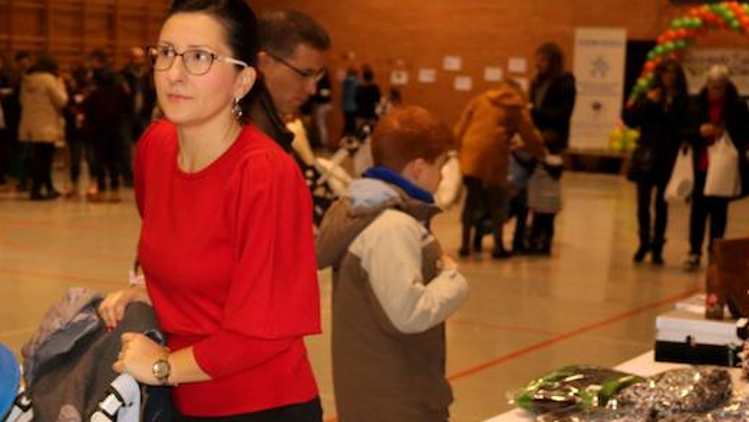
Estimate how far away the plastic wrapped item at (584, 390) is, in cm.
350.2
